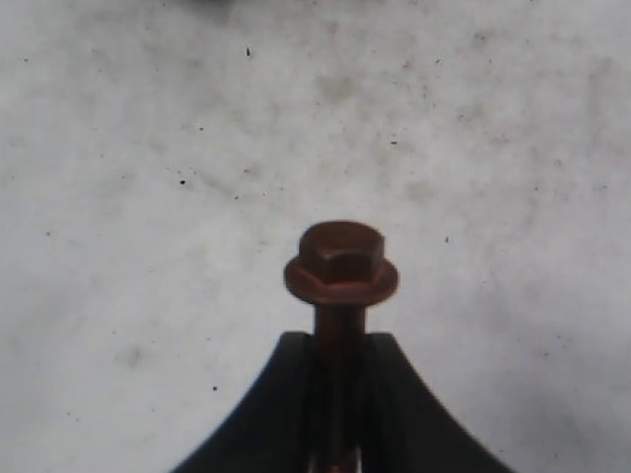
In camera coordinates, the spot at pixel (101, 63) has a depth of 25.8cm.
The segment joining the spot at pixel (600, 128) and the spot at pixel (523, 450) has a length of 12.9cm.
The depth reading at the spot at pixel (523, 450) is 22.0cm.
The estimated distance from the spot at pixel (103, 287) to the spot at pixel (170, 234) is 3.4cm.
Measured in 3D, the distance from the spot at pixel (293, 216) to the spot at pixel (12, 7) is 15.8cm.
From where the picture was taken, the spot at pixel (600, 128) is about 23.3cm away.
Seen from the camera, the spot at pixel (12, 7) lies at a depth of 26.5cm.
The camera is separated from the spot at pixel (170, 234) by 24.5cm.
